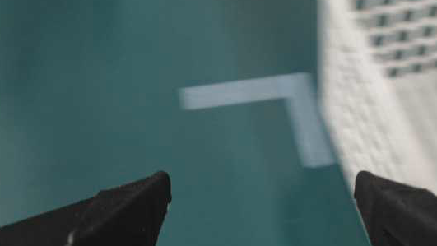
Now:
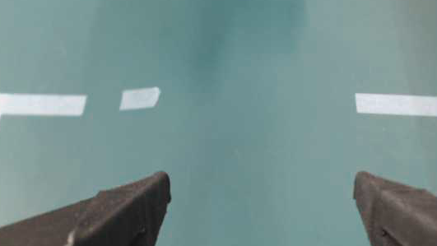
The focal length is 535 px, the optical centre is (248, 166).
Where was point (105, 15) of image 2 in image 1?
out of view
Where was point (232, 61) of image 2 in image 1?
[49, 74]
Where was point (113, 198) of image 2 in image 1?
on the gripper
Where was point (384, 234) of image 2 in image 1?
on the gripper
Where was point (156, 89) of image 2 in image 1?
out of view
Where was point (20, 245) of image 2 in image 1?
on the gripper
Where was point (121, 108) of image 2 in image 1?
out of view
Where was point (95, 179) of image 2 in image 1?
out of view
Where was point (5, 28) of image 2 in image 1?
out of view
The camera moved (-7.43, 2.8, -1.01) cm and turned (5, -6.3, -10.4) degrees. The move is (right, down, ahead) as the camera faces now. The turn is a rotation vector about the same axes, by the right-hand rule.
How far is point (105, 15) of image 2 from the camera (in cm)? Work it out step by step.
In image 1: out of view, so can't triangulate
Estimated depth: about 43.0 cm
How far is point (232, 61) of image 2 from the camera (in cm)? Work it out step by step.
In image 1: (49, 74)
Lens distortion: small
Without the rotation = (49, 74) rotated by (-5, 6.3, 10.4) degrees = (130, 96)
Disparity in x = 130 - 232 = -102 px
Pixels from centre = 130 - 248 = -118 px
Depth = (focal length * move right - pixels from centre * move ahead) / disparity = (535 * (-7.43) - (-118) * (-1.01)) / (-102) = (-3975.05 - 119.18) / (-102) = -4094.23 / (-102) = 40.1 cm
